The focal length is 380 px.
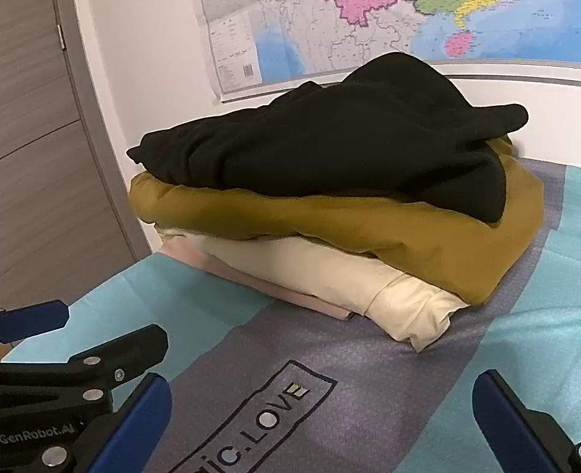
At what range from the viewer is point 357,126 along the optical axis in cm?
25.2

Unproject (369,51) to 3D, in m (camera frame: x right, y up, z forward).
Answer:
(0.102, 0.252, 0.460)

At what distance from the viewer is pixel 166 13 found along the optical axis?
0.745 metres

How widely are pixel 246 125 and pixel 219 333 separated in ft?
0.577

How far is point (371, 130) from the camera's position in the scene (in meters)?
0.246

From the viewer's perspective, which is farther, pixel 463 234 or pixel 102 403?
pixel 463 234

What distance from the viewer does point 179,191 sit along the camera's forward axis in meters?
0.384

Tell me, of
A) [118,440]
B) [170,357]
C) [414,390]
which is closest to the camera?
[118,440]

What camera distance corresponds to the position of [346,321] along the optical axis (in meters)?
0.268

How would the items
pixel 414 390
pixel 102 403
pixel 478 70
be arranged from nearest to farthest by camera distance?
pixel 102 403 < pixel 414 390 < pixel 478 70

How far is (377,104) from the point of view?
26.0 cm

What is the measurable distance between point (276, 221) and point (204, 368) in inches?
4.71

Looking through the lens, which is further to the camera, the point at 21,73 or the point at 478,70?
the point at 21,73

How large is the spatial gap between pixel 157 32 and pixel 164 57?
0.233 ft

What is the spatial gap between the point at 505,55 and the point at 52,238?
1.451 metres

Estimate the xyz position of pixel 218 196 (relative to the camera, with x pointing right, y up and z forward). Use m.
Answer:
(-0.063, 0.036, 0.325)

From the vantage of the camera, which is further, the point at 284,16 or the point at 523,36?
the point at 284,16

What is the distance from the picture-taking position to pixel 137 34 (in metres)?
0.882

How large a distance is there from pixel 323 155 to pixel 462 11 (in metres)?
0.276

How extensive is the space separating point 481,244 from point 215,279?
25.7 cm

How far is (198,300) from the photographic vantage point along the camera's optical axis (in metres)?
0.351

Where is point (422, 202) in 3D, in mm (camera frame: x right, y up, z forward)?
(85, 23, 235)

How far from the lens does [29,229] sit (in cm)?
115.2
